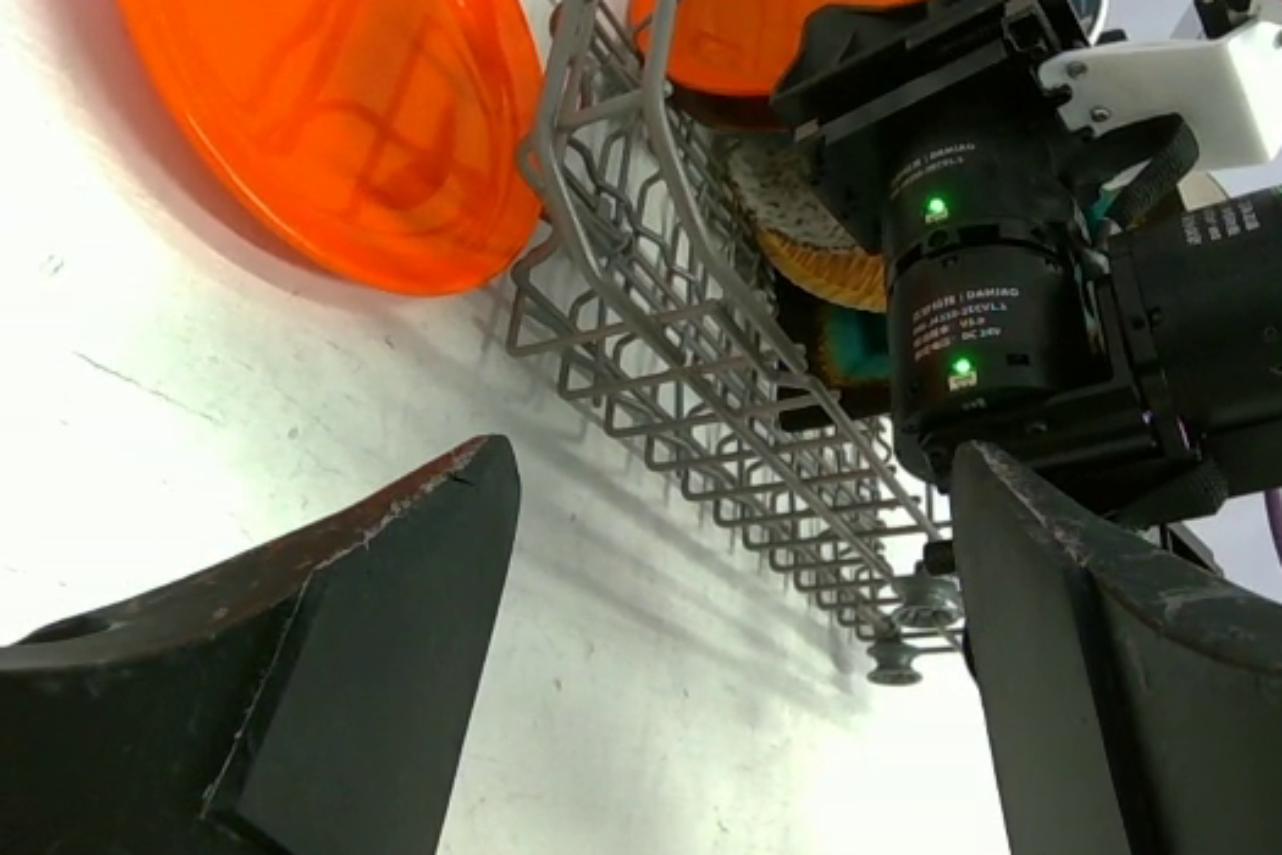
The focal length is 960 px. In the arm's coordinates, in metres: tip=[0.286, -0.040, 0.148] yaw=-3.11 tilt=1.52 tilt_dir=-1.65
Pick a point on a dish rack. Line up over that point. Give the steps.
Dish rack: at (670, 345)
Where the gripper would land: (149, 580)
Gap right in the picture ≈ 0.088 m
Gap up in the picture ≈ 0.090 m
Picture right, in the arm's axes = (cos(yaw), sin(yaw)) = (cos(-3.11), sin(-3.11)) = (-1.000, -0.032)
Picture up, in the arm's axes = (-sin(yaw), cos(yaw)) = (0.032, -1.000)
Move = gap right × picture right + gap up × picture up = 0.088 × (-1.000, -0.032) + 0.090 × (0.032, -1.000) = (-0.085, -0.093) m
Target = tip + move = (0.286, -0.040) + (-0.085, -0.093) = (0.201, -0.133) m
Distance to move = √((-0.085)² + (-0.093)²) = 0.126 m
Lined up already (within 0.02 m)? 0.126 ≥ 0.02, so no
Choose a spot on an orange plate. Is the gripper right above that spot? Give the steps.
Orange plate: at (323, 13)
Where the gripper would land: (149, 580)
Gap right in the picture ≈ -0.015 m (as if seen from straight overhead; perspective puts the point's pixel right of the landing spot)
Gap up in the picture ≈ 0.158 m
Picture right, in the arm's axes = (cos(yaw), sin(yaw)) = (cos(-3.11), sin(-3.11)) = (-1.000, -0.032)
Picture up, in the arm's axes = (-sin(yaw), cos(yaw)) = (0.032, -1.000)
Move = gap right × picture right + gap up × picture up = -0.015 × (-1.000, -0.032) + 0.158 × (0.032, -1.000) = (0.020, -0.158) m
Target = tip + move = (0.286, -0.040) + (0.020, -0.158) = (0.306, -0.198) m
Distance to move = √(0.020² + (-0.158)²) = 0.159 m
Lined up (within 0.02 m)? 0.159 ≥ 0.02, so no
